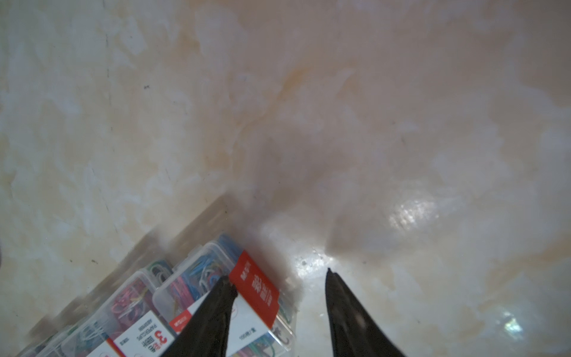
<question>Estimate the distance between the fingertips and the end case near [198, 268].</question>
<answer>~4.7cm</answer>
